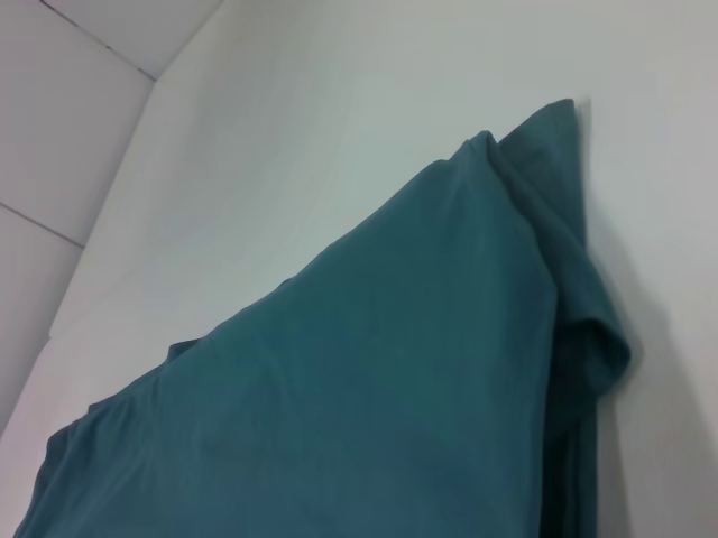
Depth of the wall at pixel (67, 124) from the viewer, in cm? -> Around 118.6 cm.
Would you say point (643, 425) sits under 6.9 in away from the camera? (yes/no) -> No
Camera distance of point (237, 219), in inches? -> Close to 24.8 in.
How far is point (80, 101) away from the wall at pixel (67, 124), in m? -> Somewhere around 0.058 m.
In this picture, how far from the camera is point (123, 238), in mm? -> Close to 932 mm.
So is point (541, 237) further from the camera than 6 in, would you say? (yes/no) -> Yes
